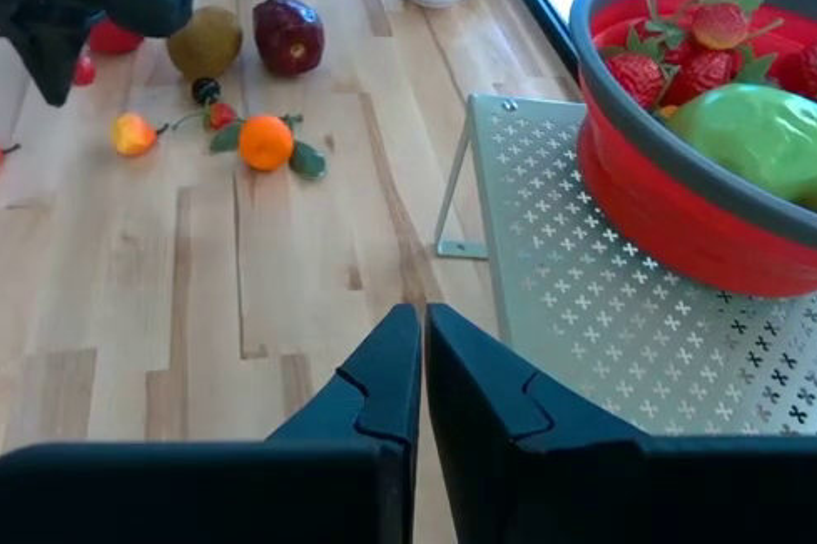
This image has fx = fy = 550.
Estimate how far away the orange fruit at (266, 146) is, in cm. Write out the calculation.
Real span ≈ 4.3 cm
Edge pixels: (266, 115), (266, 171)
Apparent span = 171 - 115 = 56 px
Depth = focal length · real span / apparent span = 550 · 4.3 / 56 = 42.2 cm
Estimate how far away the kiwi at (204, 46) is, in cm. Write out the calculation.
Real span ≈ 7.0 cm
Edge pixels: (181, 70), (235, 15)
Apparent span = √((235 - 181)² + (70 - 15)²) = 77 px
Depth = focal length · real span / apparent span = 550 · 7.0 / 77 = 50.0 cm
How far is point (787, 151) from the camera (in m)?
0.204
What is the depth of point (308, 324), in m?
0.368
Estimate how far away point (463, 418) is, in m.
0.076
